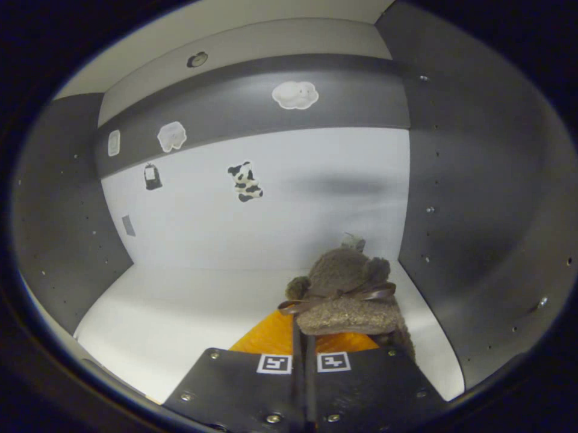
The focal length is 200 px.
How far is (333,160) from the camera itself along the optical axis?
198 mm

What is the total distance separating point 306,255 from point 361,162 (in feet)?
0.49

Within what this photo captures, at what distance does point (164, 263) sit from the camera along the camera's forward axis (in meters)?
0.28

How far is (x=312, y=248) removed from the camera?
0.804 feet

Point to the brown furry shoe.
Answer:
(341, 297)

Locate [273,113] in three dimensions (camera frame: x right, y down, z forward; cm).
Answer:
(-1.8, -12.5, 18.0)

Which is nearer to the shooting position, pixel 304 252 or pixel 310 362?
pixel 310 362

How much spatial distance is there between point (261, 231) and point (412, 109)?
0.25 meters

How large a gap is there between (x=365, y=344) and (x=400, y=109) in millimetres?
250

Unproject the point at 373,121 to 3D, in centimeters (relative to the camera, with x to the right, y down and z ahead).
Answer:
(9.1, -12.0, 17.5)

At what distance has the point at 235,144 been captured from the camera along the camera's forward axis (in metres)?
0.20

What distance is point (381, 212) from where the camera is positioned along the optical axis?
22.0 cm

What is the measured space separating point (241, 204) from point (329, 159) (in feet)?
0.39

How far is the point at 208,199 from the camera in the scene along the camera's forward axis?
0.743 ft

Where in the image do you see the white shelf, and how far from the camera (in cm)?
[180, 313], 18.6 cm

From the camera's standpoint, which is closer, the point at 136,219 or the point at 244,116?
the point at 244,116

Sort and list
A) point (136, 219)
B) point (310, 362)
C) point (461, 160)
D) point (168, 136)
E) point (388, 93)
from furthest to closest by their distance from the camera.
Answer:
point (136, 219) > point (168, 136) > point (388, 93) > point (461, 160) > point (310, 362)

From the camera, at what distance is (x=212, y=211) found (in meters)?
0.23

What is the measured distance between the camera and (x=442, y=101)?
100 millimetres
